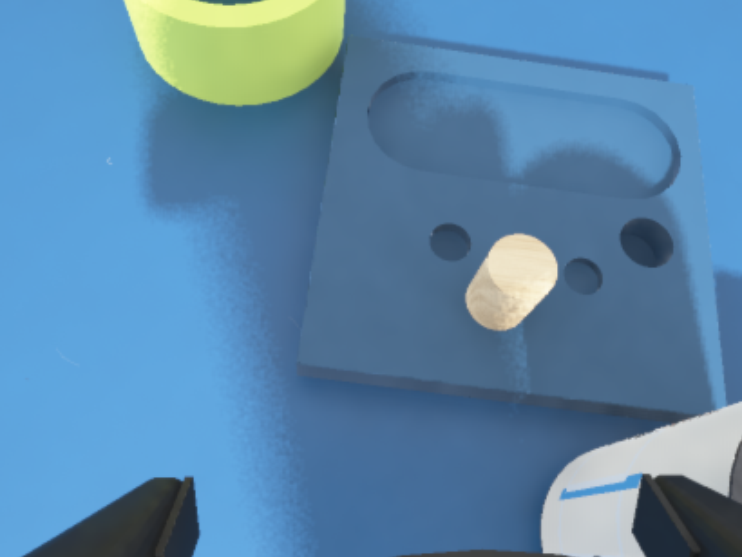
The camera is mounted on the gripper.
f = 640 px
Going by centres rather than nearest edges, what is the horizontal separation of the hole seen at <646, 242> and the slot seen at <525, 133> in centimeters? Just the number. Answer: 6.8
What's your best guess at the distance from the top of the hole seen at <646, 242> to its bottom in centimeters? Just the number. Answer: 1.5
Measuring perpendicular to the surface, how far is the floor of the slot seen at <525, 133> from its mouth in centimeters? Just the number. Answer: 0.6
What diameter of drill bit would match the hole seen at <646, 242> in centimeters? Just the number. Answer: 2.3
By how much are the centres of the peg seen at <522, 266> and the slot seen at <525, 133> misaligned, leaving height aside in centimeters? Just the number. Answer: 8.0
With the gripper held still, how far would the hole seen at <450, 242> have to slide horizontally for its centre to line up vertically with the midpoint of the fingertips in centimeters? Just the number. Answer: 10.9
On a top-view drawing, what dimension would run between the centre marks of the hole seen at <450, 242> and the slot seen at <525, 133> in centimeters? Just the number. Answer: 6.4
